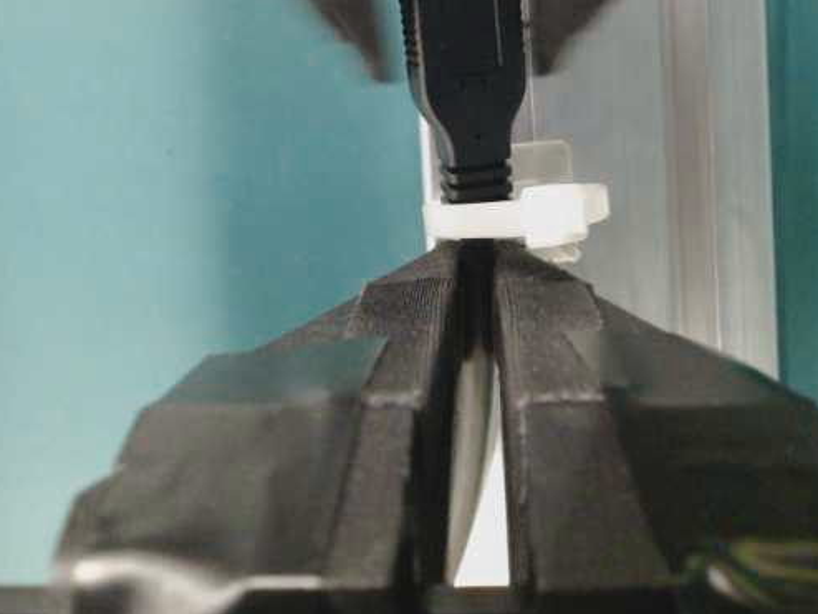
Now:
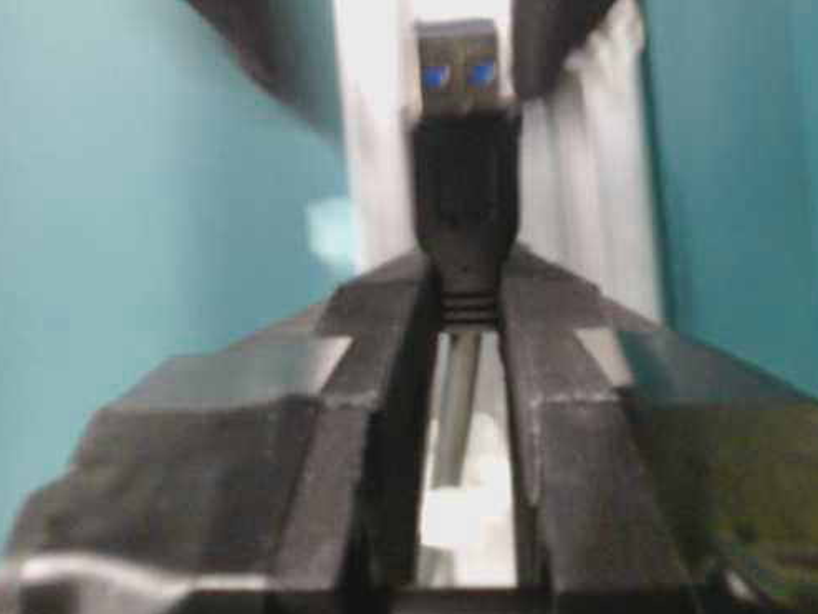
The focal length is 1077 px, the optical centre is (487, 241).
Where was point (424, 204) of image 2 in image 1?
moved
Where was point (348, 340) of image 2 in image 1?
on the gripper
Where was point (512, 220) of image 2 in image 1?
moved
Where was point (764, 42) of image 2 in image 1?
out of view
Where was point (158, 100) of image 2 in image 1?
out of view
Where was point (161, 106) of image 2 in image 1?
out of view
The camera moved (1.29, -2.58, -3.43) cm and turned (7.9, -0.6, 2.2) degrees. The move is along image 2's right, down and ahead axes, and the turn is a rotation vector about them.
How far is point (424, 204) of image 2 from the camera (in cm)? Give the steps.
In image 1: it moved, so can't triangulate
Depth by eye ≈ 15.0 cm
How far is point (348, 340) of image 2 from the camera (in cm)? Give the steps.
In image 1: it moves with the camera, so can't triangulate
Depth by eye ≈ 9.8 cm
